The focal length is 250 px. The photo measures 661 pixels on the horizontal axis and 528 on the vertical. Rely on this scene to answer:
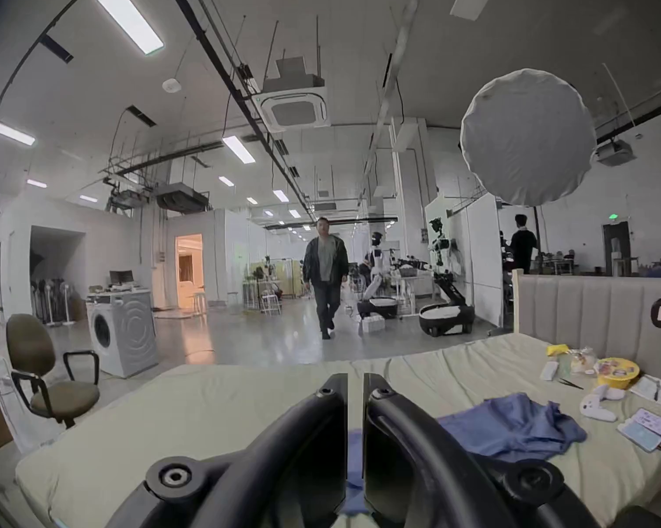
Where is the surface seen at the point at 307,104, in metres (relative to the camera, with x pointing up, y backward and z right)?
(2.249, -3.061, -0.372)

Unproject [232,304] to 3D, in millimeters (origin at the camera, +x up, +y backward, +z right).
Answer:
(-1158, -6835, -2846)

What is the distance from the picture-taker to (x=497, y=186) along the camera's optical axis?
1.23m

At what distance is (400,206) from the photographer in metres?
6.21

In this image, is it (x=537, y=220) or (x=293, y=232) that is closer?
(x=537, y=220)

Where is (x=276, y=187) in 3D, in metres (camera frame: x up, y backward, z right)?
(2.485, -7.751, -1.783)

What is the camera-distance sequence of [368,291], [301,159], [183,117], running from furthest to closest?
1. [301,159]
2. [183,117]
3. [368,291]

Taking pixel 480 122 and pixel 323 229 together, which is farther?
pixel 323 229

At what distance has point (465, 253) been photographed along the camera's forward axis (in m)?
3.65

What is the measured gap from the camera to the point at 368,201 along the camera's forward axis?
312.54 inches

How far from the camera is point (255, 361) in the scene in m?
2.67

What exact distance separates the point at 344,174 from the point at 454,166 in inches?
146.16

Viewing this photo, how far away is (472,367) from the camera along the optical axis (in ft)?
2.92

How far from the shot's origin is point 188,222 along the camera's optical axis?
23.030 ft

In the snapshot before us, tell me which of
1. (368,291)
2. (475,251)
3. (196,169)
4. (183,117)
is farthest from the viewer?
(196,169)

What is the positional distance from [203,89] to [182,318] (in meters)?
5.42

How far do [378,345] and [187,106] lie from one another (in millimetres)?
6751

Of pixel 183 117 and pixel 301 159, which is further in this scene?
pixel 301 159

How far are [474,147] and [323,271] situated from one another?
2505 millimetres

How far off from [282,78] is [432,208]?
11.359ft

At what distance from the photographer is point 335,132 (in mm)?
6849

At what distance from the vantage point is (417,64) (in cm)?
402.6

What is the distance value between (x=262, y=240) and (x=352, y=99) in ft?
16.67
